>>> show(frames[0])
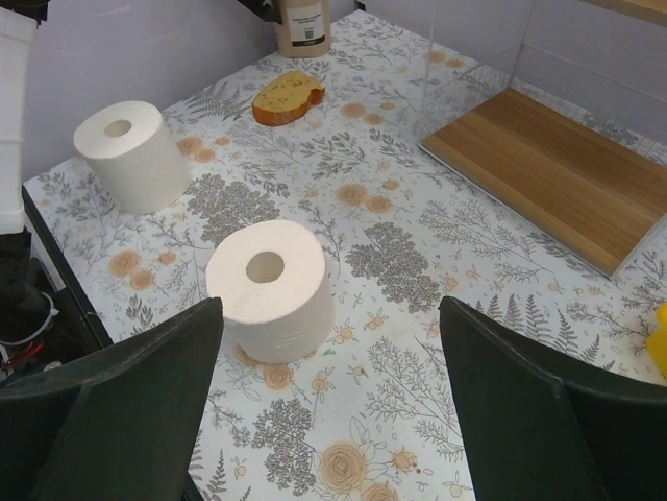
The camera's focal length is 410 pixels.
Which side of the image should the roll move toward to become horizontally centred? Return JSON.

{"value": "right"}

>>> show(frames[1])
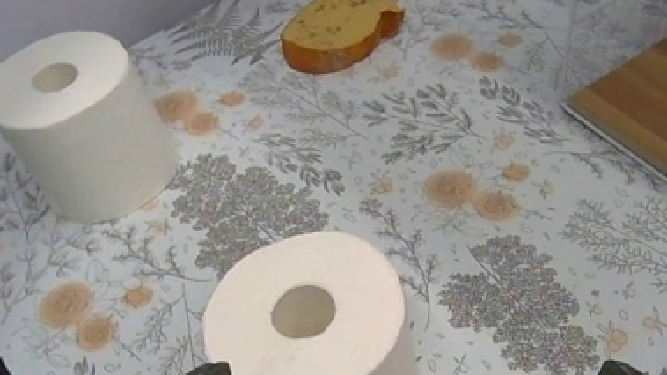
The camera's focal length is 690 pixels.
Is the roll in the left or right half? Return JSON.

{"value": "left"}

